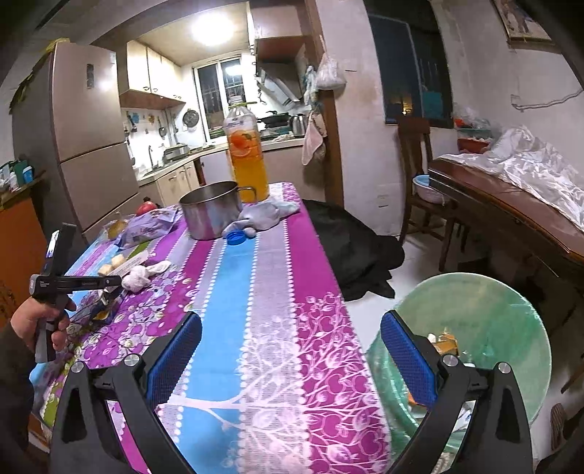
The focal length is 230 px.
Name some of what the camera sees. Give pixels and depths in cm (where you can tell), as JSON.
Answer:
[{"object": "grey cloth", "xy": [266, 214], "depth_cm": 44.8}, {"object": "wooden table", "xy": [511, 214]}, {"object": "green-lined trash bin", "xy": [485, 321]}]

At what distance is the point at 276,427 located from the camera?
0.147m

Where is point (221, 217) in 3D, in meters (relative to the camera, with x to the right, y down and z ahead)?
(-0.142, -0.065, 0.438)

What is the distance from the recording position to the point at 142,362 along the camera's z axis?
6.2 cm

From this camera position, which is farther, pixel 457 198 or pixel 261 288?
pixel 457 198

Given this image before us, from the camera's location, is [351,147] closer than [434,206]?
No

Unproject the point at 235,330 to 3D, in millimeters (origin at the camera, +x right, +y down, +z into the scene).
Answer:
(-66, 96, 247)

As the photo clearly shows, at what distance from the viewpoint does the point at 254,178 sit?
583mm

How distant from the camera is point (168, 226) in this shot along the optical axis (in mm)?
516

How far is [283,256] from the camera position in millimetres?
368

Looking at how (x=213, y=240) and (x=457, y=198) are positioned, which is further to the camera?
(x=457, y=198)

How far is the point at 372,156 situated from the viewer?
1.382 m

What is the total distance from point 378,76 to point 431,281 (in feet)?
5.001

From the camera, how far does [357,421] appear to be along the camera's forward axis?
0.465 feet

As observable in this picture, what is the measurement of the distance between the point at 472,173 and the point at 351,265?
830mm

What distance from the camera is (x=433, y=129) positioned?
51.86 inches

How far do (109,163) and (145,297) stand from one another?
107.7cm

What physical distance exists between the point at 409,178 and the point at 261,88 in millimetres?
2740
